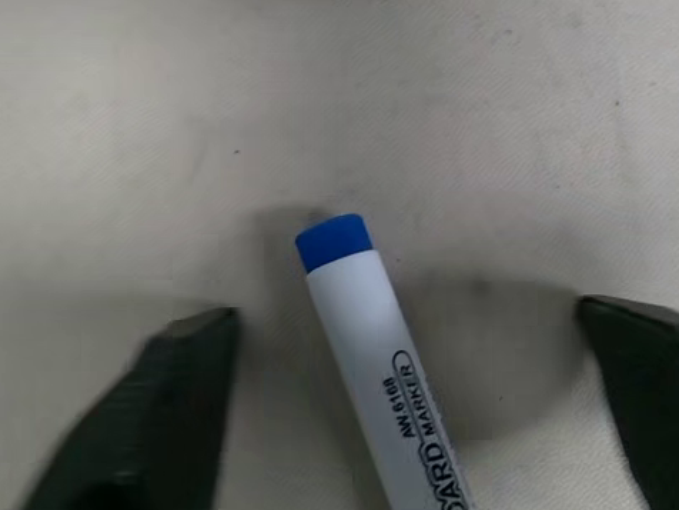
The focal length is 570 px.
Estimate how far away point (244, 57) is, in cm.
11.6
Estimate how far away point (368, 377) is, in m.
0.097
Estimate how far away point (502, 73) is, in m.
0.115
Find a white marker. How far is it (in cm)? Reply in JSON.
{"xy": [363, 329], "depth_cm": 9.8}
